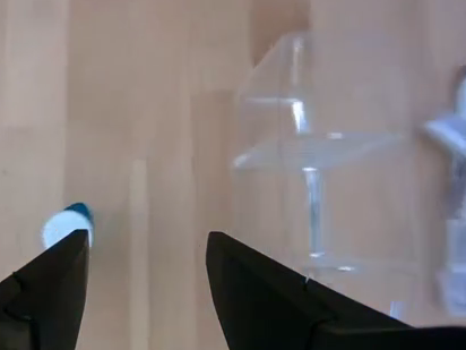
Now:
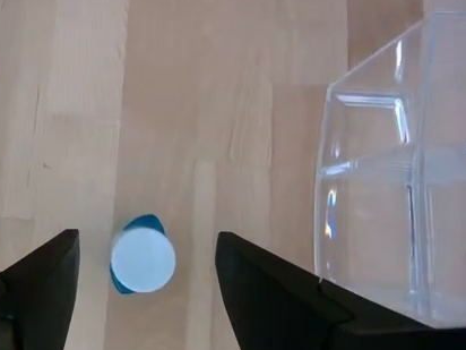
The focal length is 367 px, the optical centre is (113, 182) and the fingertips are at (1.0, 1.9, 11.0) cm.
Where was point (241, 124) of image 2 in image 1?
[166, 126]
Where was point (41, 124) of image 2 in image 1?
out of view
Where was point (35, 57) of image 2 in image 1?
out of view
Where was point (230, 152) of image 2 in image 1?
[158, 150]
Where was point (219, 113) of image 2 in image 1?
[148, 118]
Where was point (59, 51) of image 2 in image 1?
[10, 74]
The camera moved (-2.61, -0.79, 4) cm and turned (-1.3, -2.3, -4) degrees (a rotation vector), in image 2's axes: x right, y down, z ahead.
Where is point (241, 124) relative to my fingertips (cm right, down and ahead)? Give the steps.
Match in image 1: (166, 126)
Lens distortion: small
With the camera's turn undone = (166, 126) rotated by (1.3, 2.3, 4) degrees = (185, 121)
Parallax in x = 185 - 241 = -56 px
Pixels from centre = 185 - 113 = 72 px
Depth = (focal length × move right - pixels from centre × move ahead) / parallax = (367 × (-2.61) - 72 × 4) / (-56) = (-957.87 - 288) / (-56) = -1245.87 / (-56) = 22.2 cm
Right of the camera = (x - centre x) × depth / focal length = (241 - 113) × 22.2 / 367 = 7.7 cm
Down from the camera = (y - centre y) × depth / focal length = (124 - 182) × 22.2 / 367 = -3.5 cm
From the fingertips = (right, down, depth) - fingertips = (7.7, -3.5, 22.2) - (1.0, 1.9, 11.0) = (6.7, -5.4, 11.2) cm
If I closed now, would that point be between the fingertips? no
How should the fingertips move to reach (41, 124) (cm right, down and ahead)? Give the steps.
Match in image 1: out of view, so can't triangulate
Depth ≈ 22.7 cm
Right of the camera = (x - centre x) × depth / focal length = (41 - 113) × 22.7 / 367 = -4.5 cm
Down from the camera = (y - centre y) × depth / focal length = (124 - 182) × 22.7 / 367 = -3.6 cm
From the fingertips = (right, down, depth) - fingertips = (-4.5, -3.6, 22.7) - (1.0, 1.9, 11.0) = (-5.5, -5.5, 11.7) cm
If I closed now, would that point be between the fingertips? no
